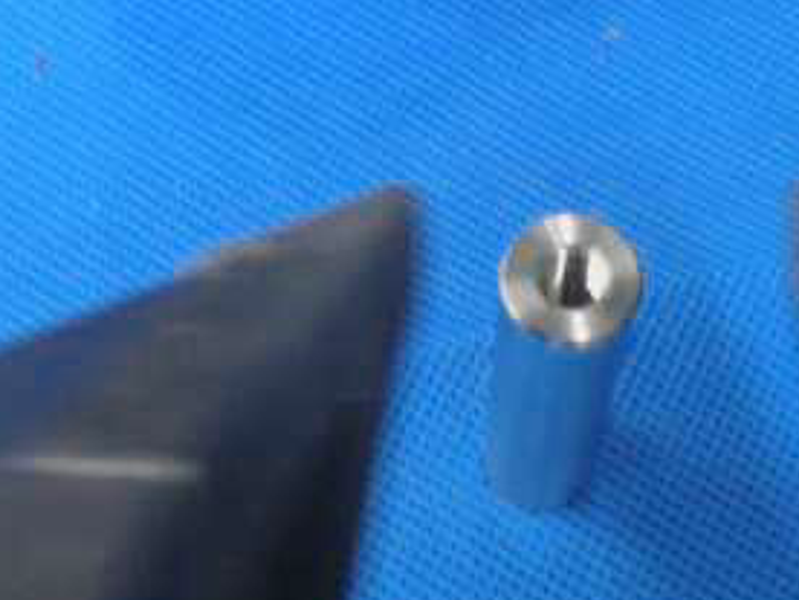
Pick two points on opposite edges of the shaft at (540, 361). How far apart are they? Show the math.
True span: about 1.1 cm
Endpoints: (494, 357), (618, 368)
Span in pixels = sqrt((618 - 494)^2 + (368 - 357)^2) = 124 px
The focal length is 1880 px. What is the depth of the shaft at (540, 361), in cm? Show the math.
Depth = focal length * true span / span in pixels = 1880 * 1.1 / 124 = 16.7 cm
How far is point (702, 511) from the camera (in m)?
0.194
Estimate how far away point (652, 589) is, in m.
0.190
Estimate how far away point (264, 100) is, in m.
0.212
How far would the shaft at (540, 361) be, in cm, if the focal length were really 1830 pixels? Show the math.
Depth = focal length * true span / span in pixels = 1830 * 1.1 / 124 = 16.2 cm
